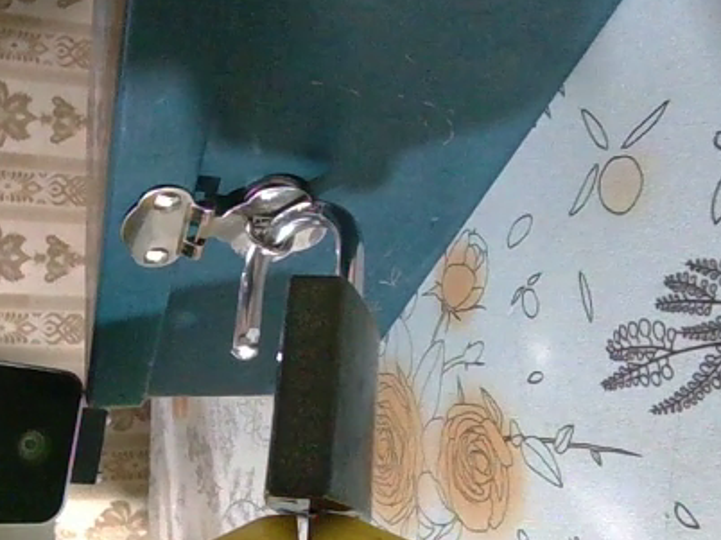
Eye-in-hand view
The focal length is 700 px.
the key seen at (304, 528) / the point at (352, 33) distance (cm) ... 7
the point at (391, 183) distance to camera (cm) ... 13
distance camera to the padlock seen at (312, 390) (cm) ... 9
camera depth of the key seen at (304, 528) (cm) ... 9
the point at (9, 474) camera distance (cm) ... 17
the point at (56, 503) depth (from camera) (cm) ... 18
the point at (262, 22) camera range (cm) ... 9
